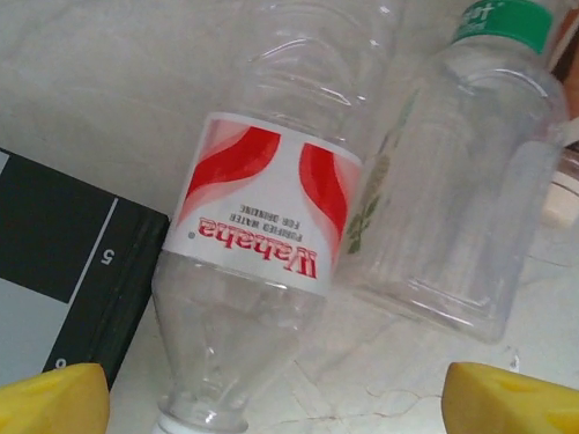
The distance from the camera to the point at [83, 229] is 15.4 cm.
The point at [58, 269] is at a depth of 15.1 cm.
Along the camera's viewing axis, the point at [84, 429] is 8.2 cm out.
